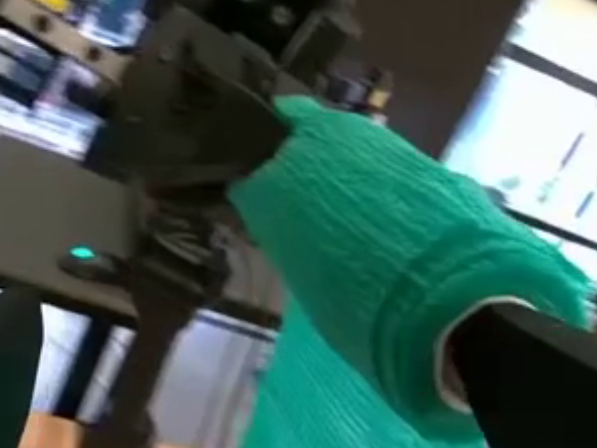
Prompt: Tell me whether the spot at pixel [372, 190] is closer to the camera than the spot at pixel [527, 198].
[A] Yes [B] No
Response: [A]

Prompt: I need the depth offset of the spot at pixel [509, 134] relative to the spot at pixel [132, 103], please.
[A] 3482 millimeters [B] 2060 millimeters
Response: [A]

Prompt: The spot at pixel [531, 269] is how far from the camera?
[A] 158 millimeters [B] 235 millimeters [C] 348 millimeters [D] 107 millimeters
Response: [D]

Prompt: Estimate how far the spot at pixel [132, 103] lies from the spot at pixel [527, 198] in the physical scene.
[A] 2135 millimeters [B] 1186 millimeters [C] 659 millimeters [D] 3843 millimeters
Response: [D]

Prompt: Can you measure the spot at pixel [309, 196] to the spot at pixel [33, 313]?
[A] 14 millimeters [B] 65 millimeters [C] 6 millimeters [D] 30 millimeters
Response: [B]

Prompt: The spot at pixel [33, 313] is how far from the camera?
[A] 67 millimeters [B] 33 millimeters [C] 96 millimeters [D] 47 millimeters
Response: [C]

